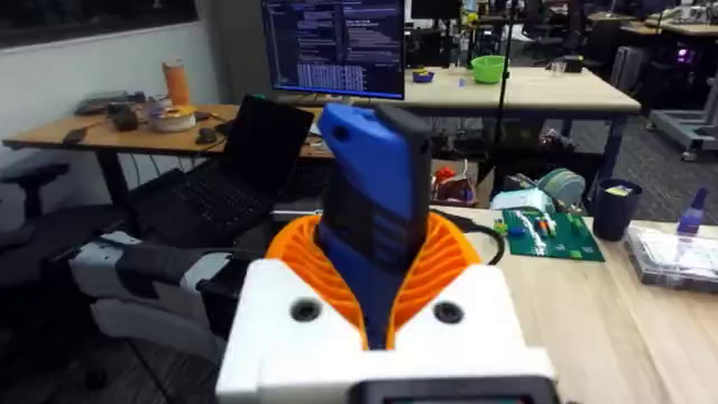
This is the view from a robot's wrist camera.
What is the distance between the camera and the spot at pixel x=672, y=339 in meters? Digits only.
0.57
Work out how far the spot at pixel x=219, y=107 is from the spot at pixel x=595, y=374. Measure in meters. Digits only.
1.85
Quick one: depth of the spot at pixel x=595, y=93 in meters? Digits only.
2.00
Tell me the distance from the viewpoint to the spot at pixel x=393, y=77. Measure in meters. Digits only.
1.37
How far is the spot at pixel x=595, y=93 located from the spot at pixel x=11, y=217 in meters? Digits only.
2.68
Checking: how far is the spot at pixel x=130, y=380 from the spot at pixel x=672, y=339 in meters? Digits only.
1.67
Is the spot at pixel x=11, y=217 less than 4 meters from the camera? Yes or no?
yes
